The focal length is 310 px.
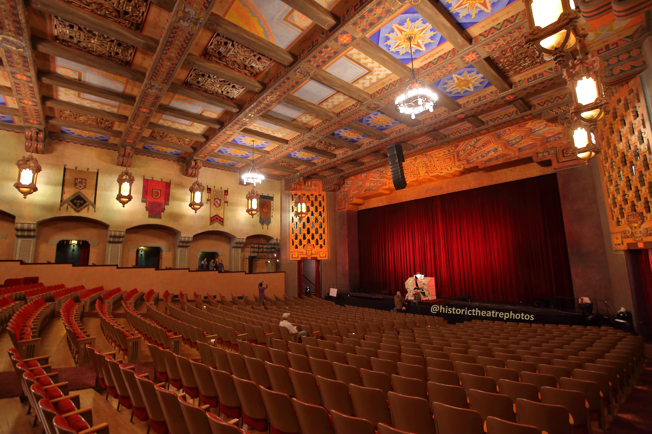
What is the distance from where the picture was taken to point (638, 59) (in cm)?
611

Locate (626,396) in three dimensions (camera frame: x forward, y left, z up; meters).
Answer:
(3.65, -3.49, -2.09)

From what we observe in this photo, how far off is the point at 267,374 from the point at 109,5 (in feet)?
21.9

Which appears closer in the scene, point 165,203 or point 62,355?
point 62,355

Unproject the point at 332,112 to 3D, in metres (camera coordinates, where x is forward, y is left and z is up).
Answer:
(9.33, -0.19, 3.11)

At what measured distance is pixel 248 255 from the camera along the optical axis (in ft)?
49.4

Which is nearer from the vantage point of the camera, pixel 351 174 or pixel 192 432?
pixel 192 432

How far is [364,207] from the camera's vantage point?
16234mm

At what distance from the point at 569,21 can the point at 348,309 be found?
9.14 metres

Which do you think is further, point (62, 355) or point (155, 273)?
point (155, 273)

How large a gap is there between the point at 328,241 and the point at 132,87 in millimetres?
10106

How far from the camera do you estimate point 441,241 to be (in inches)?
533

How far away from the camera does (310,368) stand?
3.66 m

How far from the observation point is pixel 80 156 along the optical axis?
1122 cm

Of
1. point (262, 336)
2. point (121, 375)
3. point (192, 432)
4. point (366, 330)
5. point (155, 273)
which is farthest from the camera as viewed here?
point (155, 273)

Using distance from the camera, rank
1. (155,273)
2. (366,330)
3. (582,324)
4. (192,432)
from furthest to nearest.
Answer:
(155,273)
(582,324)
(366,330)
(192,432)

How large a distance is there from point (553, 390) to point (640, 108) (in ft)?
21.2

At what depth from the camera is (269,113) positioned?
952 cm

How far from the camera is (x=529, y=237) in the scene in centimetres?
1105

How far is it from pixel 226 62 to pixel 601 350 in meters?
8.40

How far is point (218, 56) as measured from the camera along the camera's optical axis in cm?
686

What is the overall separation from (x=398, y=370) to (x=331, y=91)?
278 inches

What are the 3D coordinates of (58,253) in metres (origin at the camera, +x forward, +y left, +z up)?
(11.45, 9.75, -1.34)
